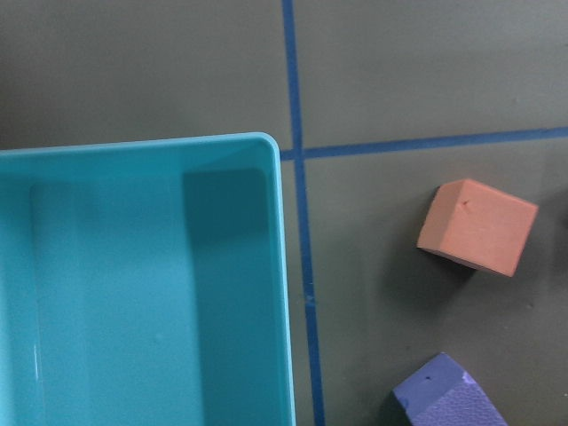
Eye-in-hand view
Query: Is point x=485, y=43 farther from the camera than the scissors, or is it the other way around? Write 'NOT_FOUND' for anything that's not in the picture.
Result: NOT_FOUND
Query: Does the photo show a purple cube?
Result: yes
